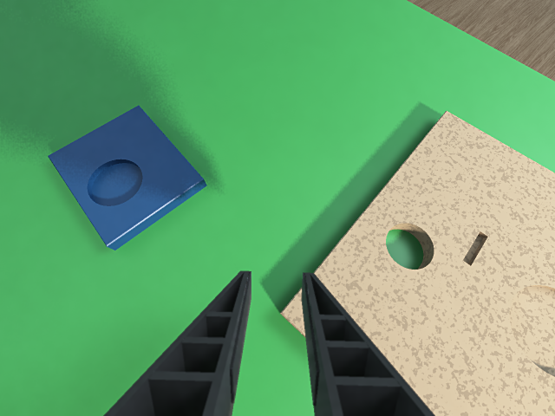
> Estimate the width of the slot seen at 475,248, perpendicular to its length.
0.4 centimeters
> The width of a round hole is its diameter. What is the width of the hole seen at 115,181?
3.0 centimeters
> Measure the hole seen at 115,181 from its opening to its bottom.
0.4 centimeters
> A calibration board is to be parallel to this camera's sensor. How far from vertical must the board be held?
67 degrees
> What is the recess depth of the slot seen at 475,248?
0.4 centimeters
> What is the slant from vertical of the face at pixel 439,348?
90 degrees
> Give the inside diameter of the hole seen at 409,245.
2.4 centimeters
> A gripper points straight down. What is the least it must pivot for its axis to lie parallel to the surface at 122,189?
90 degrees
